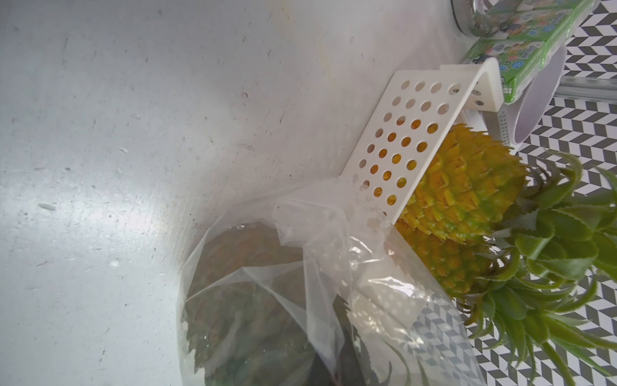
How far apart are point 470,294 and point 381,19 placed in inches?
10.28

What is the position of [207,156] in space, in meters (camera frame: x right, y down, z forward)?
(-0.068, -0.023, 0.158)

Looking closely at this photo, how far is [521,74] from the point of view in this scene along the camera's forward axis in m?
0.23

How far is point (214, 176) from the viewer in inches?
6.50

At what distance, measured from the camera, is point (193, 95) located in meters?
0.14

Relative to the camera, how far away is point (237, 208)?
180 mm

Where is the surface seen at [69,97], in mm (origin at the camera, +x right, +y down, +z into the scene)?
(-113, -42, 115)

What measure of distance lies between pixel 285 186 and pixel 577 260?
20.9 cm

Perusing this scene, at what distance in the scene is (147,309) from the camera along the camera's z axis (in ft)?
0.57

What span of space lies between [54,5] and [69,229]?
10.1cm

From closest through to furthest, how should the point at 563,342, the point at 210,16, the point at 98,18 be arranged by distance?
the point at 98,18, the point at 210,16, the point at 563,342

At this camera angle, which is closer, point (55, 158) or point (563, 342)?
point (55, 158)

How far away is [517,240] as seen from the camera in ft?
0.53

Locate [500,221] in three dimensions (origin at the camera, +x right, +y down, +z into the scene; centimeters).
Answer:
(14.7, 2.1, 16.5)

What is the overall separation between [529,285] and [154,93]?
31.4 cm

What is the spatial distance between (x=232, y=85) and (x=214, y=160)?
48 millimetres

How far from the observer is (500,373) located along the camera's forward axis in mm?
506

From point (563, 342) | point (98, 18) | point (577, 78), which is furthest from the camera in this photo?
point (577, 78)

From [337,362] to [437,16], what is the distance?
0.29m

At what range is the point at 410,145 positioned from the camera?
18.4cm

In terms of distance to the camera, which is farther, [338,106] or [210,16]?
[338,106]

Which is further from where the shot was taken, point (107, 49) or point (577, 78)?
point (577, 78)

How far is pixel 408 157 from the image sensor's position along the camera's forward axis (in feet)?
0.60
